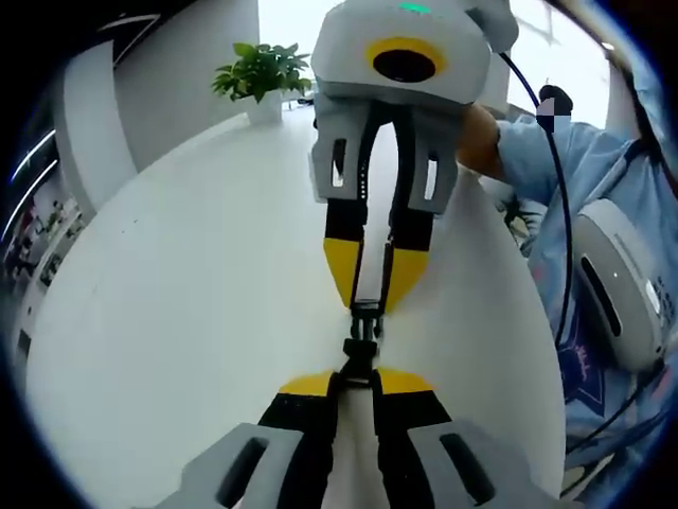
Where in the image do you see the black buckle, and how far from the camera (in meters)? <362, 330>, 0.14m
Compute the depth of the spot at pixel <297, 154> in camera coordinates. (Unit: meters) Maybe 0.36m.
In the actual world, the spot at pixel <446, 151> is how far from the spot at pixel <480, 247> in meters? Estimated: 0.12m.
